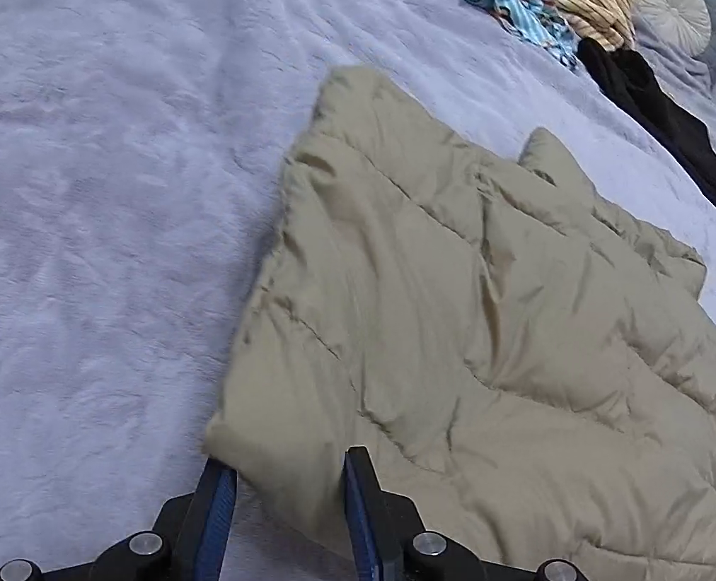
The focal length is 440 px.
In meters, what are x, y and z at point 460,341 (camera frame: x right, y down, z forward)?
(0.045, 0.021, 0.185)

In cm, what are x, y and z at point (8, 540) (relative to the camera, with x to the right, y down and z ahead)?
(-14.2, 10.1, 11.4)

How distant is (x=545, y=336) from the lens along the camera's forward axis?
200mm

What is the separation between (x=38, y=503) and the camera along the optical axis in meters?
0.13

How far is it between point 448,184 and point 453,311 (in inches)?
3.08

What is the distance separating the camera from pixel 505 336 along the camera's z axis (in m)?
0.19

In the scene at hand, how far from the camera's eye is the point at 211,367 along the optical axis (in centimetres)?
19.3

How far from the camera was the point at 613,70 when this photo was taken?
63.2 cm

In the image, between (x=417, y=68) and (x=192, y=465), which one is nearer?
(x=192, y=465)

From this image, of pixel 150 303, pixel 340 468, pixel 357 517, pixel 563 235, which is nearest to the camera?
pixel 357 517

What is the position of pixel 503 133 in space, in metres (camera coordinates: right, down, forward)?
(0.153, -0.163, 0.411)

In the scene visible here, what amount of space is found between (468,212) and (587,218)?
110mm

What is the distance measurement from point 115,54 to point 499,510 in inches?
15.99

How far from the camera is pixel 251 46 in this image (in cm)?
33.1

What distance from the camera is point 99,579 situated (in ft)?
0.17

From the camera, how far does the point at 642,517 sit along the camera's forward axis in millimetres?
164

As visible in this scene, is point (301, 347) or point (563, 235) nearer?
point (301, 347)

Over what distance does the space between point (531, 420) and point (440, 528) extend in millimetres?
72

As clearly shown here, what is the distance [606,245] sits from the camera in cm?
25.9

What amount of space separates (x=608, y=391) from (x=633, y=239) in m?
0.20

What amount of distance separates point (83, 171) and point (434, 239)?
20.7 centimetres

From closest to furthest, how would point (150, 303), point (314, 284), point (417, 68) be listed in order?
point (314, 284)
point (150, 303)
point (417, 68)

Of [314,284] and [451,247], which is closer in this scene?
[314,284]
